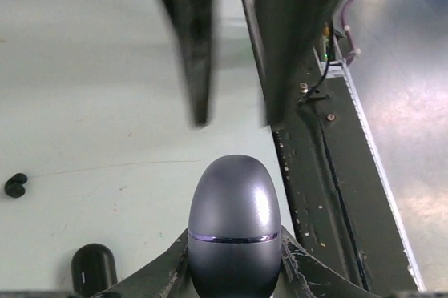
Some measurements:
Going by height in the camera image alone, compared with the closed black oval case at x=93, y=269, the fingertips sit higher.
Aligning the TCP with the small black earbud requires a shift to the left.
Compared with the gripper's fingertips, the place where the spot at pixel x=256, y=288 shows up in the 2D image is lower.
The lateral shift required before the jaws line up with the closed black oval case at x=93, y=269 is 138 mm left.
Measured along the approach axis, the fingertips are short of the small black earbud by 152 mm.
